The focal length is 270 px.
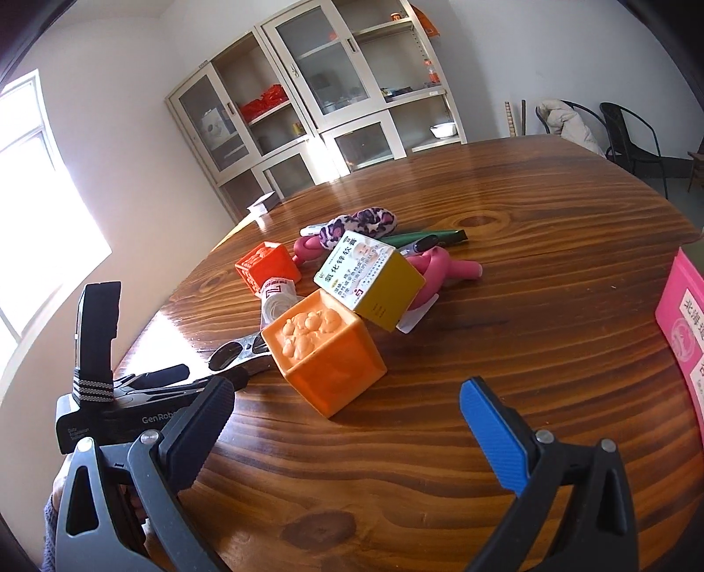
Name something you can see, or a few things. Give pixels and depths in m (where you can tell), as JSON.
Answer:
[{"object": "pale orange cube", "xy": [320, 352], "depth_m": 0.147}, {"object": "yellow ointment box", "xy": [369, 276], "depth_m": 0.158}, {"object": "pink box", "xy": [678, 325]}]

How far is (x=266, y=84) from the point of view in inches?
56.03

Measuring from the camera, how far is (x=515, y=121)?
1.331 m

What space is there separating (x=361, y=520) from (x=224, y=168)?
2.094 m

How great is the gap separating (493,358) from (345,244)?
125 mm

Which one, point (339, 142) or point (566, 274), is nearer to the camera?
point (566, 274)

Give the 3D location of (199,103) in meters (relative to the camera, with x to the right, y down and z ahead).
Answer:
(-1.038, -1.396, 1.318)

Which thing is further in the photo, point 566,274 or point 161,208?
point 161,208

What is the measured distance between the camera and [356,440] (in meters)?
0.151

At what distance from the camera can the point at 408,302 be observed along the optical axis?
0.594ft

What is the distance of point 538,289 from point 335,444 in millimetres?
185

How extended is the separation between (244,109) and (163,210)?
86.4cm

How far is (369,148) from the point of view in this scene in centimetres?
149.0

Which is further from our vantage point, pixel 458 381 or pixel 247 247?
pixel 247 247

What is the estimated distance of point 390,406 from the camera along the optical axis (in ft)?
0.528

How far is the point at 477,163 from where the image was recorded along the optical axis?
416 millimetres

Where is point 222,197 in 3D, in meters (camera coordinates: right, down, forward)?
(-0.935, -0.786, 1.790)

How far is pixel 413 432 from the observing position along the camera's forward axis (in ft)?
0.464
